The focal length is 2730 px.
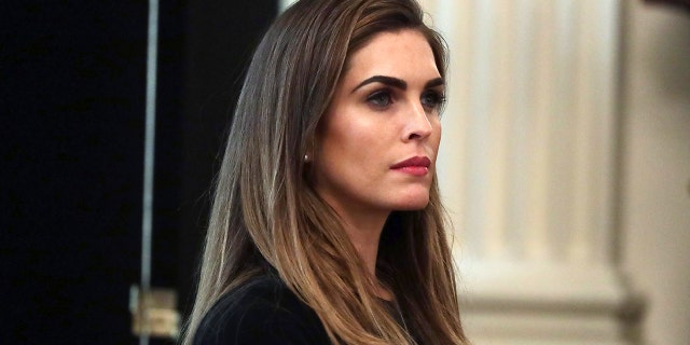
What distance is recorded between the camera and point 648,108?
7945 mm

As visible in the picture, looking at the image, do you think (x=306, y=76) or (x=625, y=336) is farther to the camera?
(x=625, y=336)

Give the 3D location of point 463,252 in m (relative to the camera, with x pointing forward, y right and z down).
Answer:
(7.60, 0.33, 0.22)

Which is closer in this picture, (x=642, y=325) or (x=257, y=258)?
(x=257, y=258)

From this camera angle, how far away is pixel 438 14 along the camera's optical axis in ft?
25.0

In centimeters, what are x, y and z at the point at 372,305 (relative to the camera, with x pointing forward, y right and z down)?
(449, 5, 22)

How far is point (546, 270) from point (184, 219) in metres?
1.01

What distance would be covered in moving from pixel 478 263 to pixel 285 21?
3015 millimetres

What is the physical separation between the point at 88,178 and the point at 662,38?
1714 millimetres

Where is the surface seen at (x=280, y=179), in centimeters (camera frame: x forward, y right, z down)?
(447, -10, 1)

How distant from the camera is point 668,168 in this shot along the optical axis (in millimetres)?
7941

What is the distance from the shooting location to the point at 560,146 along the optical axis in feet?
25.0

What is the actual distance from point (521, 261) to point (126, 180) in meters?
1.13

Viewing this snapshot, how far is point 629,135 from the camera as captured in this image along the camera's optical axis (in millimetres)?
7930

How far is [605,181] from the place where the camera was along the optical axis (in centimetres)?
768

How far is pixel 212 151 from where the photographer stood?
7.54 meters

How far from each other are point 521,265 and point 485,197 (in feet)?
0.70

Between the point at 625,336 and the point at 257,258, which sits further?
the point at 625,336

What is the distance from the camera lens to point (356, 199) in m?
4.60

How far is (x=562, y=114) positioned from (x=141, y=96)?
1179 mm

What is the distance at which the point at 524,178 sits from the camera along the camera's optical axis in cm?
761
